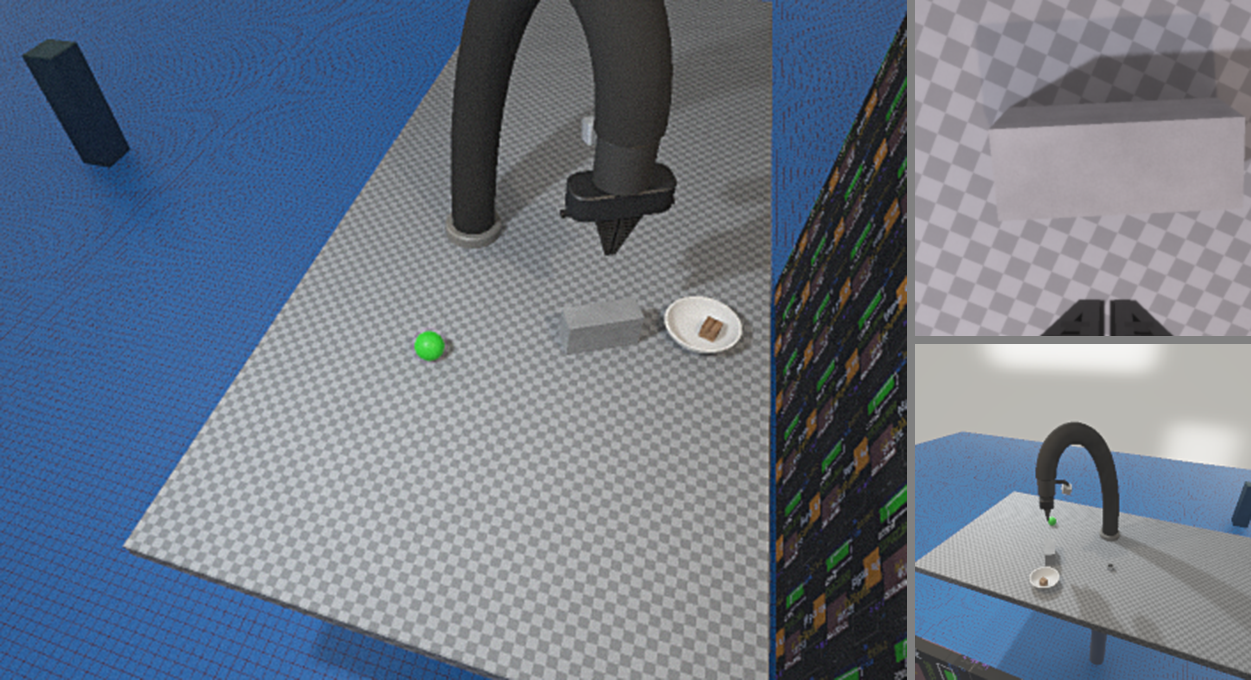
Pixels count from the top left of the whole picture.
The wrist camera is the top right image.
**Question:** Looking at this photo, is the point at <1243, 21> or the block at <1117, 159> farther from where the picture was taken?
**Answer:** I'd go with the point at <1243, 21>.

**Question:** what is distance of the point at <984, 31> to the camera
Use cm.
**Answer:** Looks like 26.0 cm.

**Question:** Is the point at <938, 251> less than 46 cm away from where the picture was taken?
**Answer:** Yes.

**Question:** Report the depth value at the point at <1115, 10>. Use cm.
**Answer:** About 25.6 cm.

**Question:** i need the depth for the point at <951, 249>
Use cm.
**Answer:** The point at <951, 249> sits about 28.8 cm away.

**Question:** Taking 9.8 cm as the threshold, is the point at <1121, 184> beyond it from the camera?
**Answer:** Yes.

